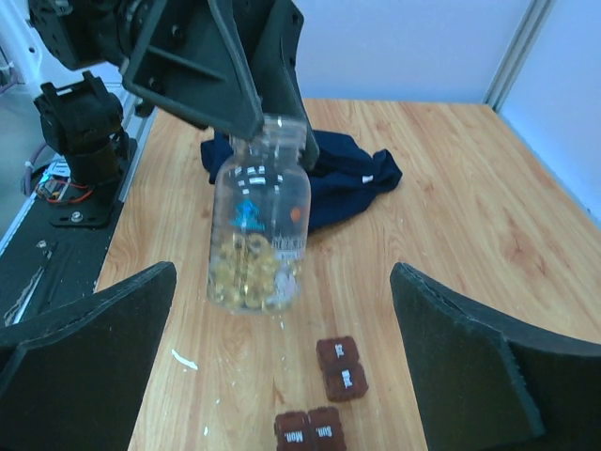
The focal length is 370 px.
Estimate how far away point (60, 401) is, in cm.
7.9
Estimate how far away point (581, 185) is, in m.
0.619
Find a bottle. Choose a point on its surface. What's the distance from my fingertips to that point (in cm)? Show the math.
Where the fingertips would meet: pixel (281, 271), depth ≈ 14.9 cm
Bottle: pixel (261, 202), depth ≈ 17.2 cm
Ahead = object depth - fingertip depth = 17.2 - 14.9 = 2.3 cm
Right of the fingertips ≈ -1.1 cm
Down from the fingertips ≈ -2.9 cm
Straight-line distance = √(ahead² + right² + down²) = √(2.3² + (-1.1)² + (-2.9)²) = 3.9 cm
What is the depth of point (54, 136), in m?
0.430
